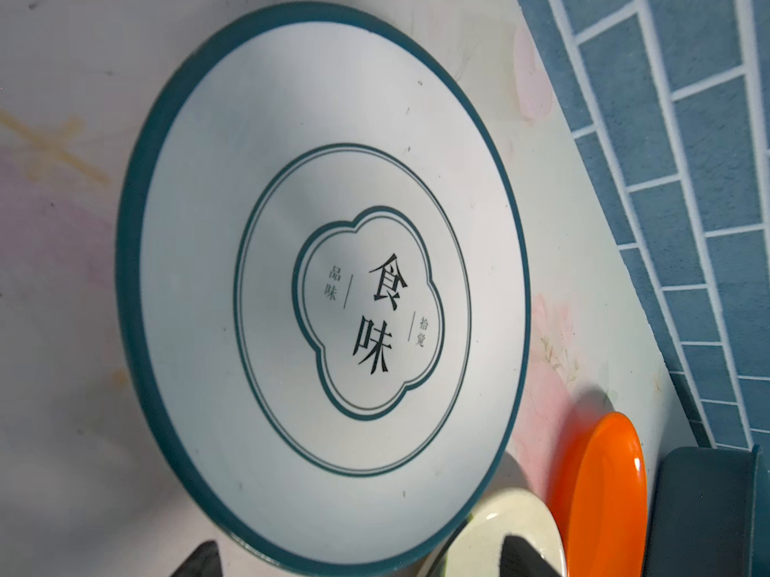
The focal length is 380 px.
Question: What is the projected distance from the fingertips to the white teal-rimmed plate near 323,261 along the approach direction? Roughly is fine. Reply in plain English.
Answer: Something like 73 millimeters.

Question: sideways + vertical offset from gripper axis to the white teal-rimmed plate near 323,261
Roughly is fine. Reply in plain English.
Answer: Correction is 12 millimeters left and 49 millimeters up.

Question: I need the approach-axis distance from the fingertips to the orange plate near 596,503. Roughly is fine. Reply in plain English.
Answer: 137 millimeters along the approach axis.

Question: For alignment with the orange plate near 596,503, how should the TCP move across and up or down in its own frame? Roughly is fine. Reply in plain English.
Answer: Go 180 millimeters right and 143 millimeters down.

